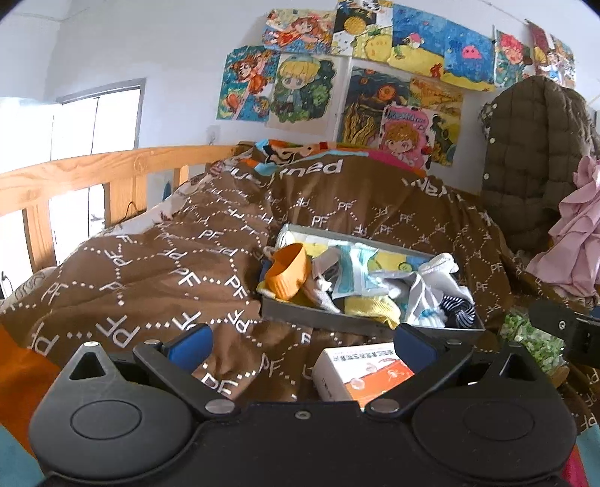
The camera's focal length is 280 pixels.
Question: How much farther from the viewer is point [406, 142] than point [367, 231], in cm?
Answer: About 43.2 centimeters

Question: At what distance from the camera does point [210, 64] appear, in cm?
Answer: About 102.7 centimeters

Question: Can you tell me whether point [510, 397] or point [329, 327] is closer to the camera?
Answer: Point [510, 397]

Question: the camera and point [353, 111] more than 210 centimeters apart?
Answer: Nope

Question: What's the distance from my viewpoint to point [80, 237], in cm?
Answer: About 147.4 centimeters

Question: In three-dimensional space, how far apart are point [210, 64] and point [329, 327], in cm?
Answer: About 128.9 centimeters

